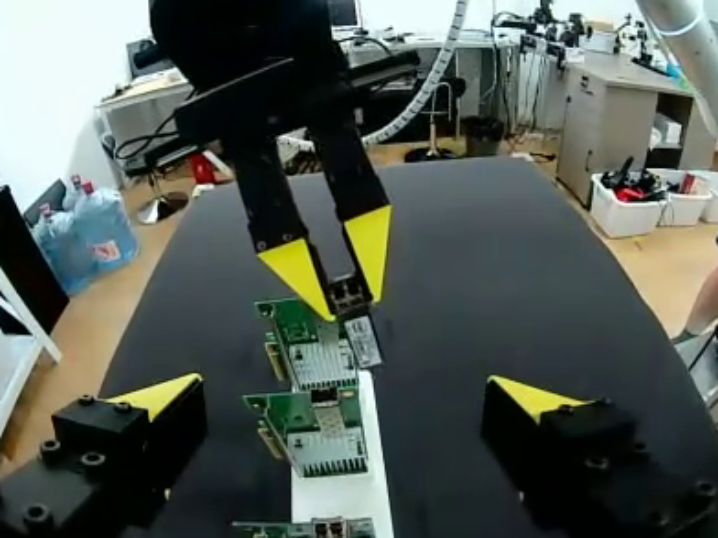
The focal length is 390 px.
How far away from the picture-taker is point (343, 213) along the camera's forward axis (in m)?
0.154

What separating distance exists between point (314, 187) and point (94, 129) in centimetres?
247.6

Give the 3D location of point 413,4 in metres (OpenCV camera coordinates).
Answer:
(0.428, -1.957, 2.363)

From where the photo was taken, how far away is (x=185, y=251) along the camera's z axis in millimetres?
571

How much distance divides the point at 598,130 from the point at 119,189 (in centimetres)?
320.2

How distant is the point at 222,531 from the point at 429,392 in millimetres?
235

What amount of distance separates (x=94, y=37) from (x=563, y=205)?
3.117 metres

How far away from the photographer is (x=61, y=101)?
1780 mm

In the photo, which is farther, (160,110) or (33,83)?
(160,110)

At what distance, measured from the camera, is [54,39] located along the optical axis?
1.576 meters

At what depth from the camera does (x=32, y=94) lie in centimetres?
150.7

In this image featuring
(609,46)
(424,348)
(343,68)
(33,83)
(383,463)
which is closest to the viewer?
(343,68)

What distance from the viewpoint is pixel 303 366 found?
30.0 centimetres

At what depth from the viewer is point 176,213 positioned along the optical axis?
7.286 feet

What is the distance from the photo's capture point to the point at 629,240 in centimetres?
161.3

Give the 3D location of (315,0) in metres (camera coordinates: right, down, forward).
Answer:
(-0.016, -0.102, 0.120)

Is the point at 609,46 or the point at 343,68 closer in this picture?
the point at 343,68

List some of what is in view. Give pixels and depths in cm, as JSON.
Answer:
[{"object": "small silver optical module", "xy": [361, 337], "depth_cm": 17.4}]
